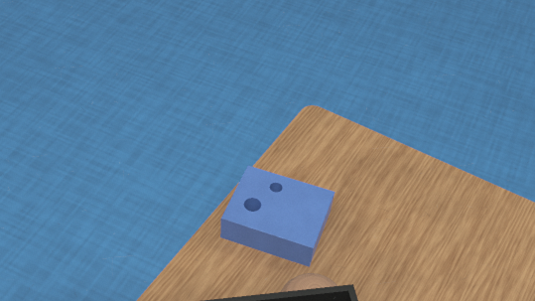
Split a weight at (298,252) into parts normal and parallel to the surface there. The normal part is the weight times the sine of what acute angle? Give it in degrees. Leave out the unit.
0
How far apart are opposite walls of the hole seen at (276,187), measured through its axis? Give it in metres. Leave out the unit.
0.010
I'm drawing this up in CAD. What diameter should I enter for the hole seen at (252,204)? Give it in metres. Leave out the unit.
0.014
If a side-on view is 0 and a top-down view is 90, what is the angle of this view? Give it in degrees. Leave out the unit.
46
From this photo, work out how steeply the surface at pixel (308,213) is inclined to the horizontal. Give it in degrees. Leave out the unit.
0
